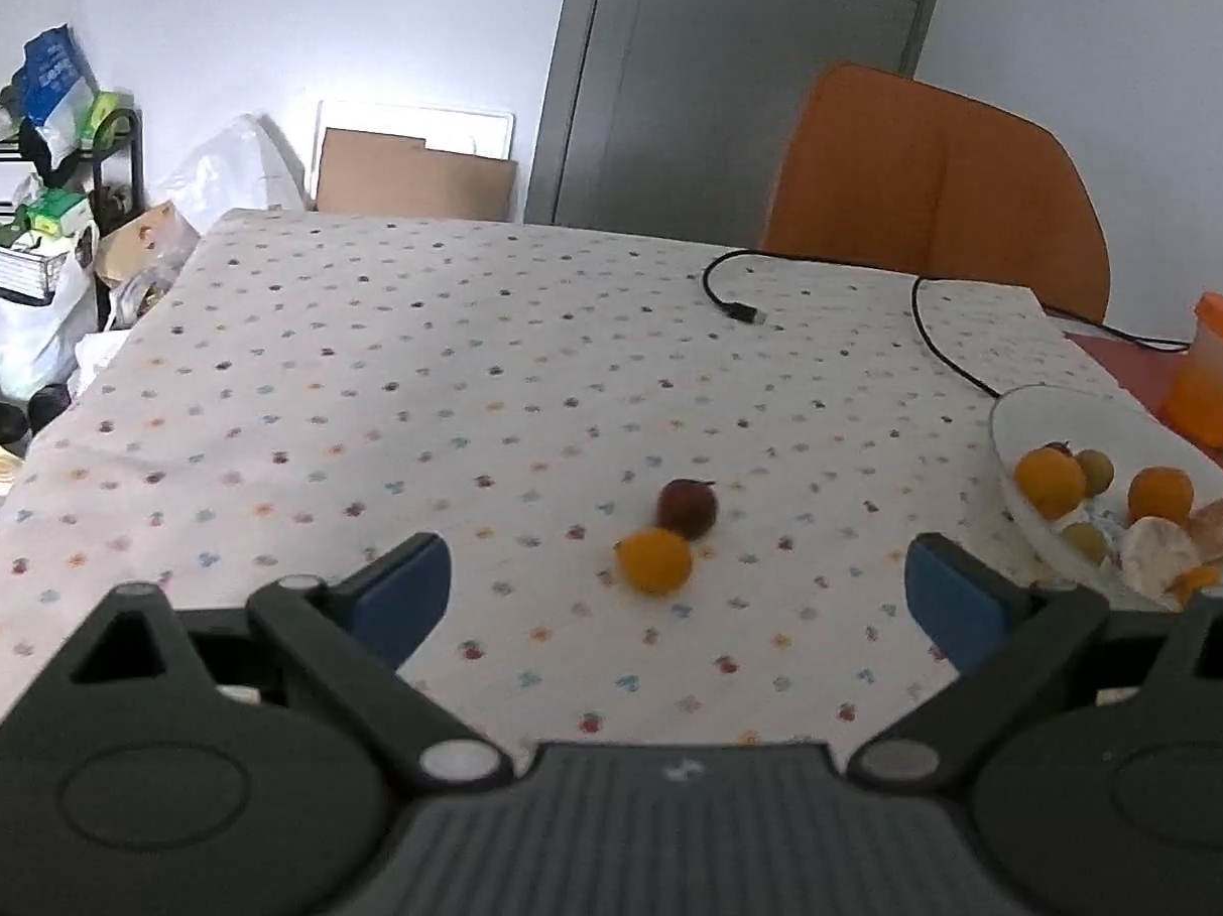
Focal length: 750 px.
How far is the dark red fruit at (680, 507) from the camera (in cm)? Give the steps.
True size ≈ 2.5 cm
Edges: (656, 503), (717, 515)
Size in the image = sqrt((717 - 656)^2 + (515 - 503)^2) = 62 px
Depth = focal length * true size / size in the image = 750 * 2.5 / 62 = 30.2 cm
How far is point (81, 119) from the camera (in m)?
1.205
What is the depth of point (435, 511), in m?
0.284
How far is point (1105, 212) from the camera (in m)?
1.182
